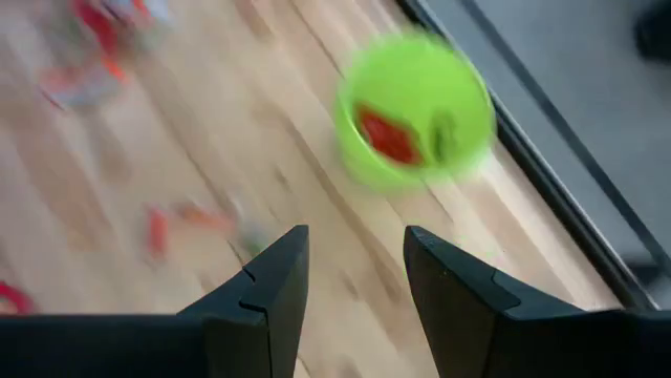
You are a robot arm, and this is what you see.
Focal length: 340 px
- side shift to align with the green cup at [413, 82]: 7.8 cm to the right
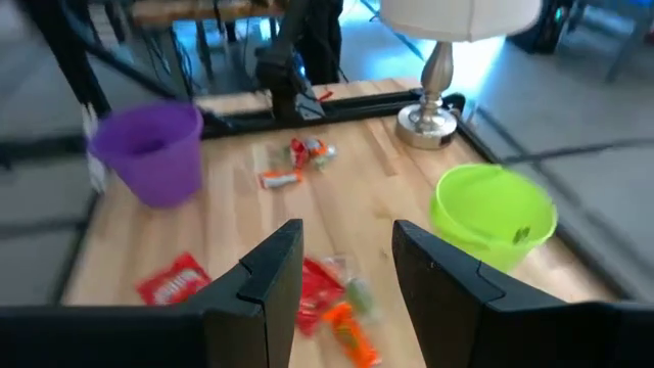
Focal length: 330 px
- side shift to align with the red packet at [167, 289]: 22.5 cm to the left
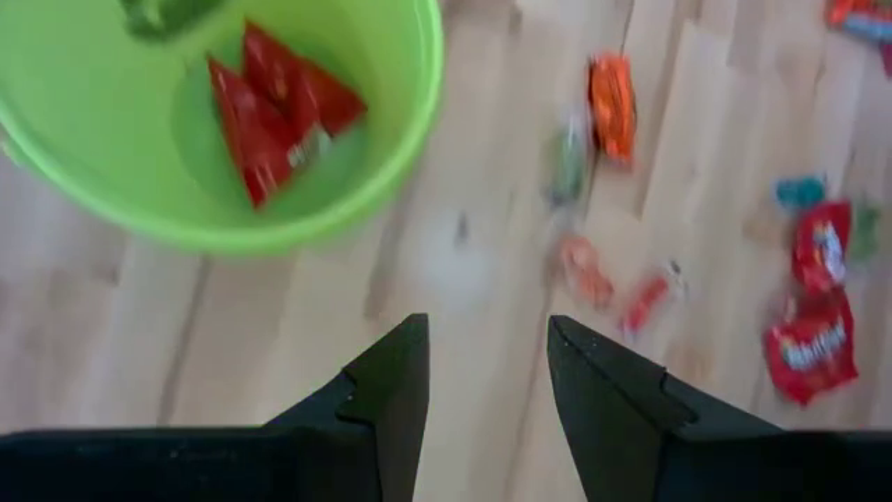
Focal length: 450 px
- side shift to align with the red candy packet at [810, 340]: 26.7 cm to the right
